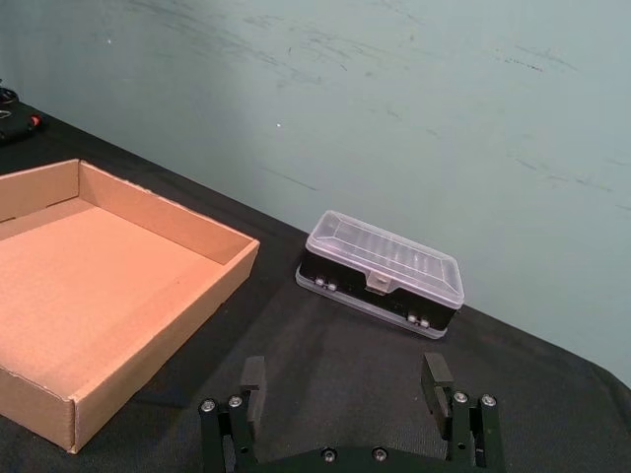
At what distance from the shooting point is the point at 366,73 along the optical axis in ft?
2.10

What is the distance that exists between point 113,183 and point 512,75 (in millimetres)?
558

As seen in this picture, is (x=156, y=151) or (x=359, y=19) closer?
(x=359, y=19)

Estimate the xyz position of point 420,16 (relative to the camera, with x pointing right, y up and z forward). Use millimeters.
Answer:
(161, 336, 585)

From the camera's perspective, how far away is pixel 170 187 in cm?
46.8

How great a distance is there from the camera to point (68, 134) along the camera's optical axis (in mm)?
505

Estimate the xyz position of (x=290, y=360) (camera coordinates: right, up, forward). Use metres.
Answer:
(-0.018, -0.093, 0.294)

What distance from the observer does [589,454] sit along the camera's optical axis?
1.023 ft

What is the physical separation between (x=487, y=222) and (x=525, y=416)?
39.7 centimetres

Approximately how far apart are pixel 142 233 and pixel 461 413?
0.33 meters

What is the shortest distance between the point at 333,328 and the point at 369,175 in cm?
41.6

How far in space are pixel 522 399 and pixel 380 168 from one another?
0.45 m

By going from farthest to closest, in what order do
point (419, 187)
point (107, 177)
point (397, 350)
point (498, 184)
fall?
point (419, 187) > point (498, 184) > point (107, 177) > point (397, 350)

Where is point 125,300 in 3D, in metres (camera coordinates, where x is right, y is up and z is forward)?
(-0.142, -0.047, 0.290)

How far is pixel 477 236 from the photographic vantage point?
0.68m

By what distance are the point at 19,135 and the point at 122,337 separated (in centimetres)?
34.1

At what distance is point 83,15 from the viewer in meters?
0.78

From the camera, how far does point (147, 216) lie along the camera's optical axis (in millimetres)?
373

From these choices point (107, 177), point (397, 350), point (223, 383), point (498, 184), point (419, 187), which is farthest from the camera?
point (419, 187)

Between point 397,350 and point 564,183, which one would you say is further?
point 564,183

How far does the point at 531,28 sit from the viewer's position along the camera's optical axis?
0.54 meters

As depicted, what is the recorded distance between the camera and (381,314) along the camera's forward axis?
0.37 m

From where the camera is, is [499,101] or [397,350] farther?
[499,101]
